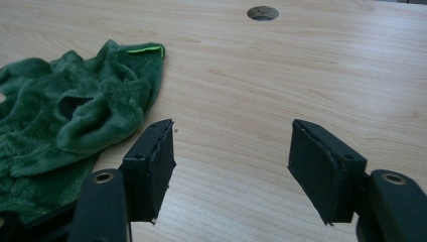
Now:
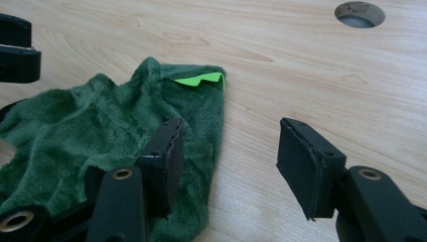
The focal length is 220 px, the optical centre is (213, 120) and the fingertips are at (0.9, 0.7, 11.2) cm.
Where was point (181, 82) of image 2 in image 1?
[132, 51]
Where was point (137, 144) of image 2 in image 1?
[98, 88]
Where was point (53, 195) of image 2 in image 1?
[36, 116]
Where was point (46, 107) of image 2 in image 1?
[30, 68]
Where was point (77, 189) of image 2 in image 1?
[54, 111]
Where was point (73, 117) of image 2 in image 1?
[50, 76]
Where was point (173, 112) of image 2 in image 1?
[124, 66]
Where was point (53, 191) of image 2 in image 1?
[36, 115]
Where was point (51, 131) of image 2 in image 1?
[34, 82]
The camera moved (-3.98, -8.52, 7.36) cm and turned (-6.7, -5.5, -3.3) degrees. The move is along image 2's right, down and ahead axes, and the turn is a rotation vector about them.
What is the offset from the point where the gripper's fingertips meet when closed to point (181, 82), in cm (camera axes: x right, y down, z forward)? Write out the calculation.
In image 1: (132, 51)
Lens distortion: small
Corrected for the turn = (132, 51) rotated by (6.7, 5.5, 3.3) degrees = (157, 20)
Parallax in y = 20 - 82 = -62 px
Pixels from centre = 20 - 120 = -100 px
Depth = (focal length × move down - pixels from centre × move ahead) / parallax = (220 × (-8.52) - (-100) × 7.36) / (-62) = (-1874.4 - (-736)) / (-62) = -1138.4 / (-62) = 18.4 cm
Right of the camera = (x - centre x) × depth / focal length = (181 - 213) × 18.4 / 220 = -2.7 cm
Down from the camera = (y - centre y) × depth / focal length = (82 - 120) × 18.4 / 220 = -3.2 cm
Offset = (right, down, depth) - fingertips = (-2.7, -3.2, 18.4) - (0.9, 0.7, 11.2) = (-3.6, -3.9, 7.2) cm
Would the fingertips close on that exact spot? no
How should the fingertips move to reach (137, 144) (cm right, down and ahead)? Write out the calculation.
In image 1: (98, 88)
Lens distortion: small
Corrected for the turn = (98, 88) rotated by (6.7, 5.5, 3.3) degrees = (124, 57)
Parallax in y = 57 - 144 = -87 px
Pixels from centre = 57 - 120 = -63 px
Depth = (focal length × move down - pixels from centre × move ahead) / parallax = (220 × (-8.52) - (-63) × 7.36) / (-87) = (-1874.4 - (-463.68)) / (-87) = -1410.72 / (-87) = 16.2 cm
Right of the camera = (x - centre x) × depth / focal length = (137 - 213) × 16.2 / 220 = -5.6 cm
Down from the camera = (y - centre y) × depth / focal length = (144 - 120) × 16.2 / 220 = 1.8 cm
Offset = (right, down, depth) - fingertips = (-5.6, 1.8, 16.2) - (0.9, 0.7, 11.2) = (-6.5, 1.1, 5.0) cm
Would the fingertips close on that exact spot? no
